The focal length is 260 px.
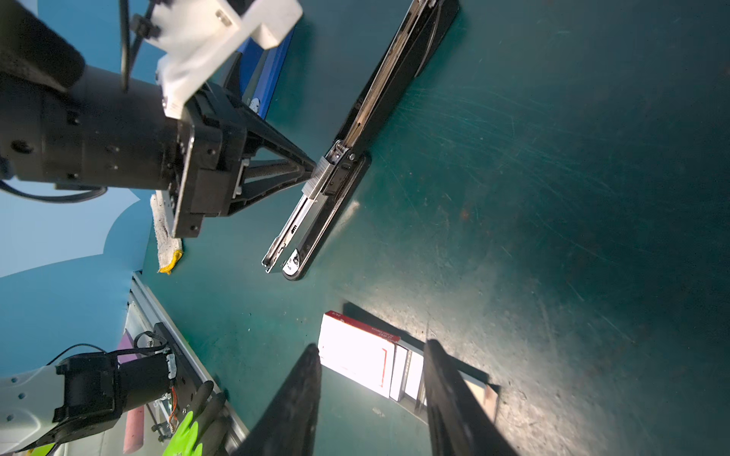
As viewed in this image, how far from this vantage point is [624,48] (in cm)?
14.2

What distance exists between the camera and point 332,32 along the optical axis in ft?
0.94

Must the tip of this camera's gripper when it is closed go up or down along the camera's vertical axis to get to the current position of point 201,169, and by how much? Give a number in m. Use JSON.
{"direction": "up", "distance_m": 0.071}

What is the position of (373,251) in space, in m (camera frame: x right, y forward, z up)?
(0.005, 0.225, -0.034)

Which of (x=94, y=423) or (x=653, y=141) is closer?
(x=653, y=141)

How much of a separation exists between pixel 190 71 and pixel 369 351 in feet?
0.68

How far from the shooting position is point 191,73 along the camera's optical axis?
13.2 centimetres

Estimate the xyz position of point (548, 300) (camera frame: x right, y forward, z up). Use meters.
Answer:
(0.107, 0.151, -0.050)

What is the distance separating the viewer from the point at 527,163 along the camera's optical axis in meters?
0.16

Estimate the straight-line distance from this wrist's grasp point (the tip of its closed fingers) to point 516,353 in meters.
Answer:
0.12

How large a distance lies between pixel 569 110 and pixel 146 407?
663 millimetres

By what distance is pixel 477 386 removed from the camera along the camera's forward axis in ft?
0.53

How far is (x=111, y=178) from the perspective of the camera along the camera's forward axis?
14.0 centimetres

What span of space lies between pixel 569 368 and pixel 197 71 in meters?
0.25

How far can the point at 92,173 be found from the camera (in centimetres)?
13.3

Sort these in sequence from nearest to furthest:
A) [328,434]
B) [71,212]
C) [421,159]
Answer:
[421,159] → [328,434] → [71,212]

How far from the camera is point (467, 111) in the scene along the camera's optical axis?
0.19 m

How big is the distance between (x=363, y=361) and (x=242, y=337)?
204 mm

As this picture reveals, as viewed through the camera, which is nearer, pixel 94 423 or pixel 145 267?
pixel 94 423

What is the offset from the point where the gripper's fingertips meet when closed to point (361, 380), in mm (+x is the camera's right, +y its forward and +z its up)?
(-3, 107, -76)

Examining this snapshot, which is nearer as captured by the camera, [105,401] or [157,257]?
[105,401]

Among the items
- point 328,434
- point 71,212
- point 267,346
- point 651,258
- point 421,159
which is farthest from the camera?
point 71,212

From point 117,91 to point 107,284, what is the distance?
2.238 ft

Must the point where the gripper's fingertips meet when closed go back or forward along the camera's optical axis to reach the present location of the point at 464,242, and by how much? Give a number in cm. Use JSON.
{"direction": "forward", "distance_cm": 8.7}

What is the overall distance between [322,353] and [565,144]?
0.23m

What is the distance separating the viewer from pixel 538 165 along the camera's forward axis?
16.0 cm

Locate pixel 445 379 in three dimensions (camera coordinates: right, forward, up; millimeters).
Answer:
(22, 73, -46)
